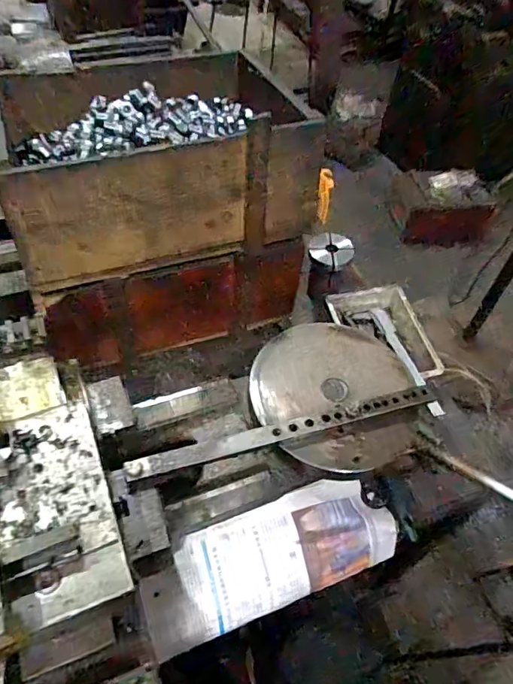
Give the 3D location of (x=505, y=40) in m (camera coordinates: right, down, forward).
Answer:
(0.340, -0.413, 0.702)

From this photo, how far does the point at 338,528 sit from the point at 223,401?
0.649 ft

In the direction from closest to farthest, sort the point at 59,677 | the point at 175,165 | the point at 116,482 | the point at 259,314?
the point at 59,677
the point at 116,482
the point at 175,165
the point at 259,314

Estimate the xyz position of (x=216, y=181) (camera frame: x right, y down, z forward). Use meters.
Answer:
(-0.045, -0.180, 0.576)

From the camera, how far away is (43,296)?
59.1 cm

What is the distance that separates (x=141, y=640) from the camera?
417 mm

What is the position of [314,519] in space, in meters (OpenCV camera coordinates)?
(0.066, 0.205, 0.590)

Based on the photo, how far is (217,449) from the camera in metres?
0.497

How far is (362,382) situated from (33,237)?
1.259 feet

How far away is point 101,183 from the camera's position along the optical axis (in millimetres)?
530

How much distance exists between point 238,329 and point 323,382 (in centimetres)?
23.2

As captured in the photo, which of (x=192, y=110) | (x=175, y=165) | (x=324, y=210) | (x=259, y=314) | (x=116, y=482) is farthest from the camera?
(x=324, y=210)

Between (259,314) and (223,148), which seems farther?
(259,314)

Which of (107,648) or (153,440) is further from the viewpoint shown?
(153,440)

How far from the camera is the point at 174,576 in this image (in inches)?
21.47

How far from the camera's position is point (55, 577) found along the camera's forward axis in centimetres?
38.2

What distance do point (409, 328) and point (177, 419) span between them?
16.12 inches

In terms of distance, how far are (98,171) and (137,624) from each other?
1.383ft

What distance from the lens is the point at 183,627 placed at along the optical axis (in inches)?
21.07

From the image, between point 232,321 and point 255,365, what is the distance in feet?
0.634

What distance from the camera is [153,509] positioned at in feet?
1.560

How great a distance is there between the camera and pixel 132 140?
0.581 metres

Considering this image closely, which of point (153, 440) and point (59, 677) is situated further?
point (153, 440)
